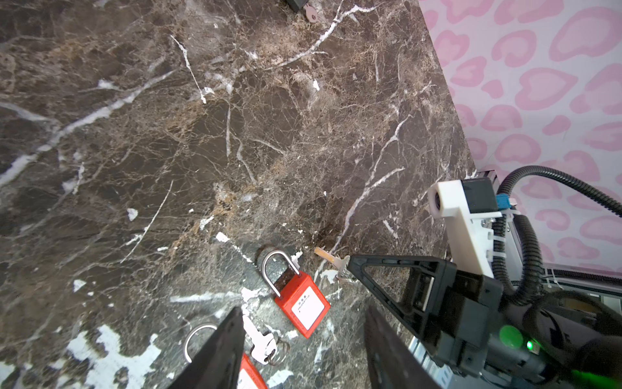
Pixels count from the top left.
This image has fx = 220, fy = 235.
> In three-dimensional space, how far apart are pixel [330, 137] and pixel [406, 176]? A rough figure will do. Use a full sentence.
The segment joining pixel [330, 137] and pixel [406, 176] has a length of 0.15 metres.
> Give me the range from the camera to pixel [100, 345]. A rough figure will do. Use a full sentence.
Relative to the camera, pixel [100, 345] sits at a depth of 0.15 metres.
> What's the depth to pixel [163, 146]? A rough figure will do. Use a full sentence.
The camera depth at pixel [163, 146] is 0.18 metres.
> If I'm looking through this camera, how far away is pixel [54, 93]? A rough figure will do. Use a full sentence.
The distance from the camera to pixel [54, 93] is 0.15 metres.
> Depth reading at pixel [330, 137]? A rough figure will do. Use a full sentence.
The camera sees pixel [330, 137] at a depth of 0.27 metres.
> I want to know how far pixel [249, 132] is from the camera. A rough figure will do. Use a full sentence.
Pixel [249, 132] lies at roughly 0.21 metres from the camera.
